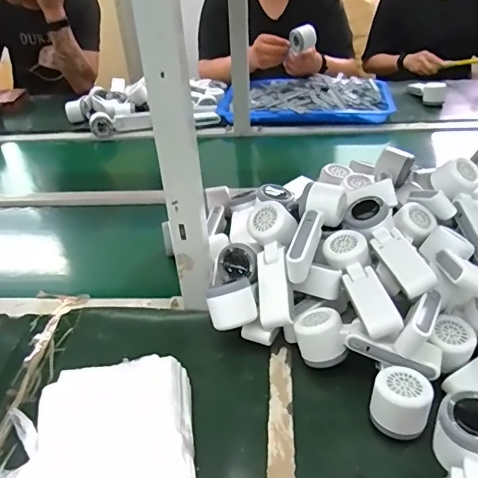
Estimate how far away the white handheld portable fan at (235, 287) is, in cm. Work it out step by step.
Endpoints: (229, 244), (233, 328)
Real size ≈ 11.1 cm
Apparent size = √((233 - 229)² + (328 - 244)²) = 84 px
Focal length ≈ 470 px
Distance from the camera = focal length × real size / apparent size = 470 × 11.1 / 84 = 62.1 cm
